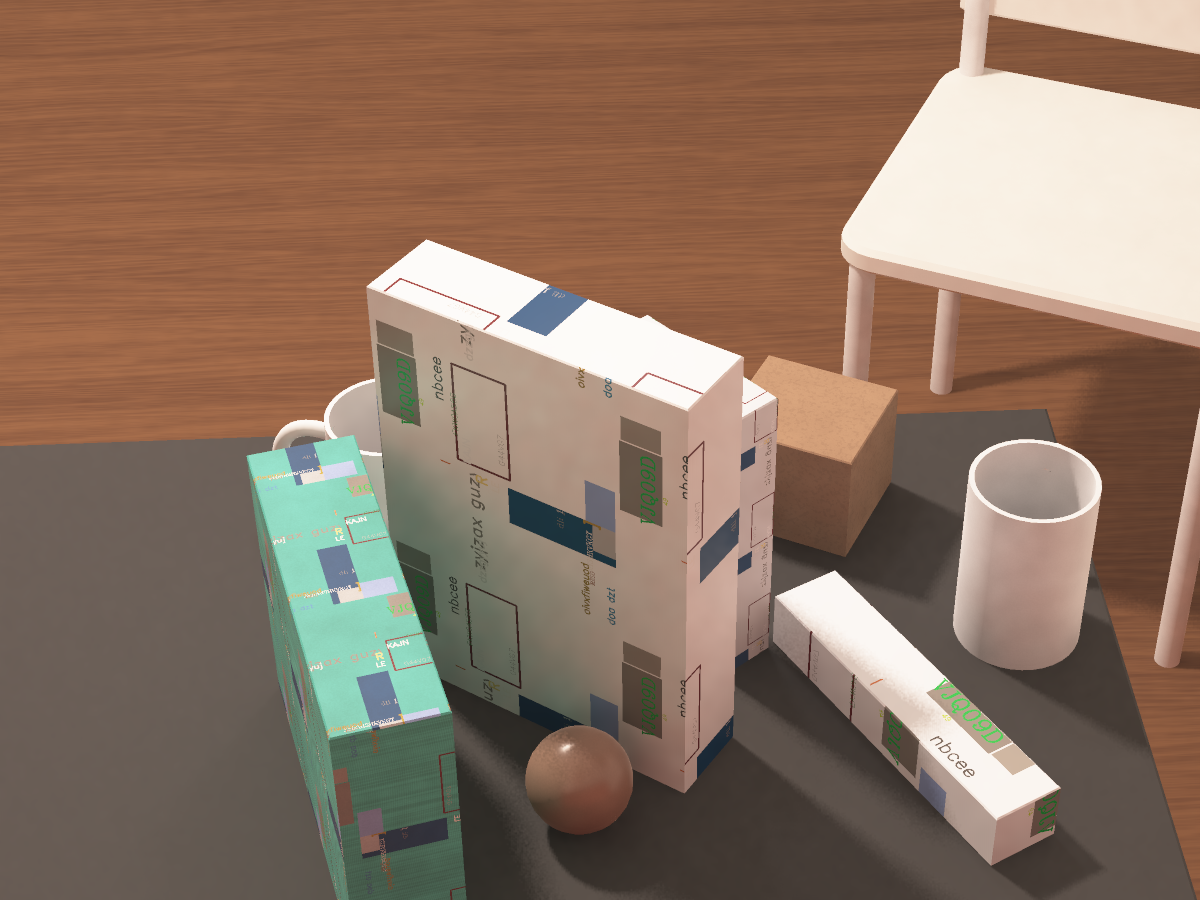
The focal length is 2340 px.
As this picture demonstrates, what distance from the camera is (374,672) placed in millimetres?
1092

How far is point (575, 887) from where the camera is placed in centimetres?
120.9

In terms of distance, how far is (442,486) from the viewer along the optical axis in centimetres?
123.2

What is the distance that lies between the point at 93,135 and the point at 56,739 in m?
2.343

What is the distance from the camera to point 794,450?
4.507 feet

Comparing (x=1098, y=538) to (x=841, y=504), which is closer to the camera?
(x=841, y=504)

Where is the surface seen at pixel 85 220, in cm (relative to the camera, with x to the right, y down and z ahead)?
(-73.2, -32.6, 332.5)

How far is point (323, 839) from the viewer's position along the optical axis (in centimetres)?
121.7

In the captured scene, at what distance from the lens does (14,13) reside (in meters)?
3.810

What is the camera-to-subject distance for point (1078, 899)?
119.7 centimetres

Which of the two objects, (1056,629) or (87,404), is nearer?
(1056,629)

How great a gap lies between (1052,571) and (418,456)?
354 mm

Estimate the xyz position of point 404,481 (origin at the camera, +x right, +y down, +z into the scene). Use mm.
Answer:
(-104, 17, 1248)

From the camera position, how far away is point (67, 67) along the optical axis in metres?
3.669

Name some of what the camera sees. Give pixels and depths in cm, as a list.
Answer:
- box (357,678): 108.9 cm

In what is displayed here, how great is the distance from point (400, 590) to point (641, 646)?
0.144 meters

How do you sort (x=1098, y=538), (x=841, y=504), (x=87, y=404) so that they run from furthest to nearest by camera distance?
1. (x=87, y=404)
2. (x=1098, y=538)
3. (x=841, y=504)

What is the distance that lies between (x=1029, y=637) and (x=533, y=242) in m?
2.018
